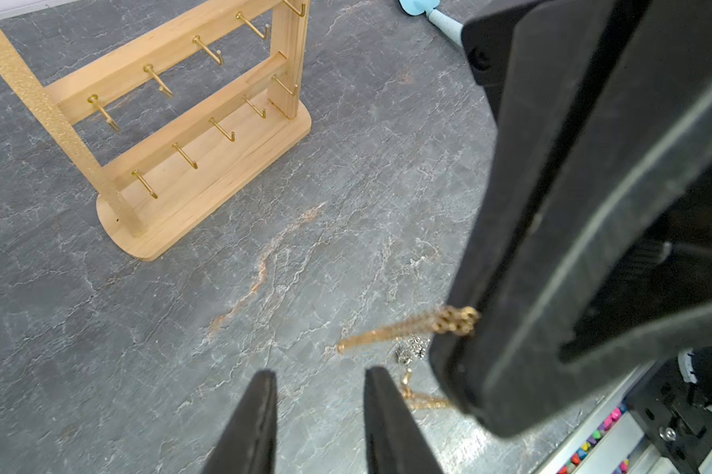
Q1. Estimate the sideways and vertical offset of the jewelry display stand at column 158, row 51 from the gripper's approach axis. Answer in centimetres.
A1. Go 10.5 cm left and 5.3 cm up.

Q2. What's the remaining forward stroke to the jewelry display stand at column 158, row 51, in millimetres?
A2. 193 mm more.

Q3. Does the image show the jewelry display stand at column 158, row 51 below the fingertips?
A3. No.

